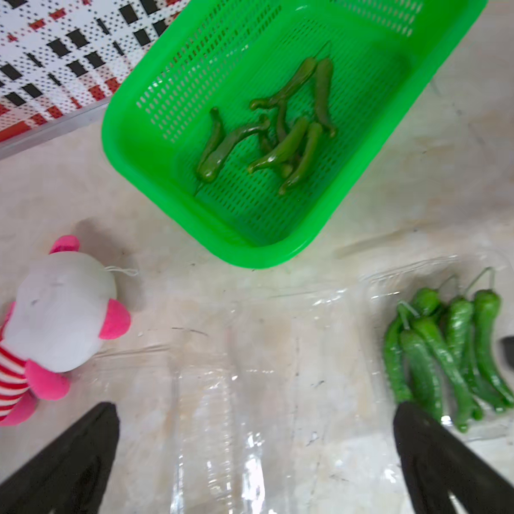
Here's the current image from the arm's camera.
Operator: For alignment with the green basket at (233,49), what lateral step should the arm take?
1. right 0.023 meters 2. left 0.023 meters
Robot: 2
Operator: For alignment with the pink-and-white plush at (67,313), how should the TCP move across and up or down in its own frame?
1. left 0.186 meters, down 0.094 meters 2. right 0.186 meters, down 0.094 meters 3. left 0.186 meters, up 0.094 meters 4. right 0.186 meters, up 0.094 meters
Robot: 1
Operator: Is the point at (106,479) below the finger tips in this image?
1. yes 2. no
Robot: 1
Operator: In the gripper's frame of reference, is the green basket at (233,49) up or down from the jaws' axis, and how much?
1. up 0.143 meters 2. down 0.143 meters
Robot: 1
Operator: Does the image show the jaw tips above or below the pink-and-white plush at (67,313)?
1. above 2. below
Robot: 2
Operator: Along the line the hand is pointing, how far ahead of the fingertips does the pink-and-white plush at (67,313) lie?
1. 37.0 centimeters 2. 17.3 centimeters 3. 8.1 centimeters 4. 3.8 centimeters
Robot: 2
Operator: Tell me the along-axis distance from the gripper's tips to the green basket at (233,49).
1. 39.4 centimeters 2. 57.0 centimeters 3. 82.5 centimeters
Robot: 1
